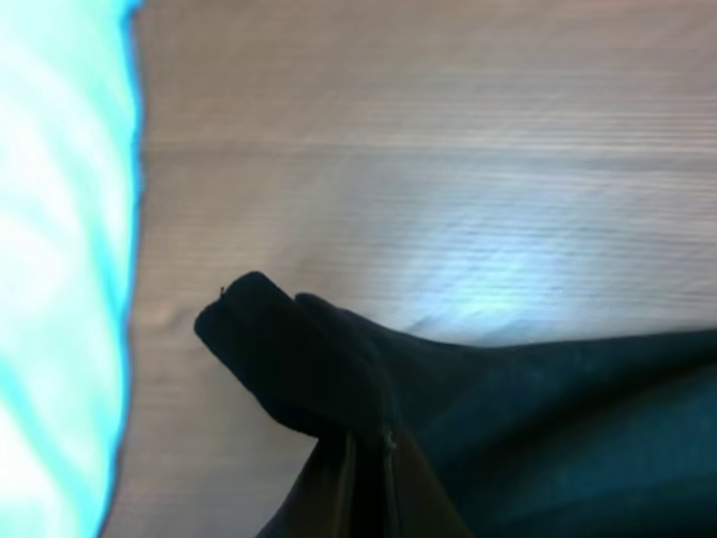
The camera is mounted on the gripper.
From the camera's point of view, is the spot at column 629, row 347 more than 0.4 m away? No
What distance separates the spot at column 33, row 53 from the camera? 0.257 m
Give me the direct distance from the spot at column 33, row 53 to the spot at column 191, row 369. 0.185 m
Estimate how far from the lens the spot at column 235, row 147 is. 0.265 m
So how far away from us is the spot at column 191, row 369 in this picture? 0.252 m
For the spot at column 287, row 112 and the spot at column 523, row 481, whose distance to the camera is larger? The spot at column 287, row 112
Please tell me the depth of the spot at column 323, row 65 as seen from the camera. 0.269 m
What's the length of the vector from the spot at column 235, row 147 to the spot at column 523, row 481? 0.225 m
